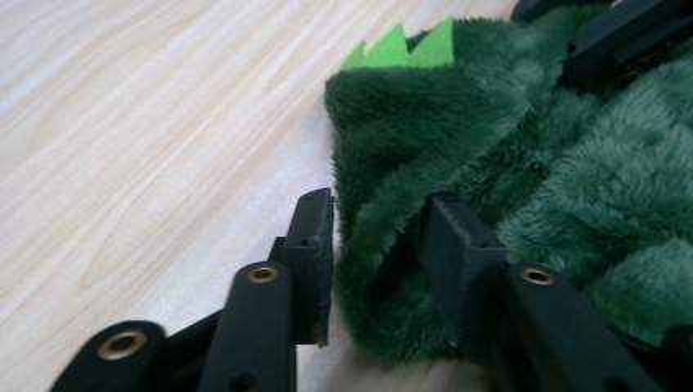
From where the picture was taken, the surface at (358, 327) is about 4.0 in away.
As for the surface at (67, 296) and the surface at (631, 214), the farther away is the surface at (67, 296).
The camera sees the surface at (492, 123) at a depth of 3.7 in.
Along the camera's viewing axis, the surface at (415, 170) is 3.7 in out.
The surface at (425, 151) is at a depth of 3.9 in.
In camera coordinates, the surface at (507, 80) has a depth of 3.7 in.
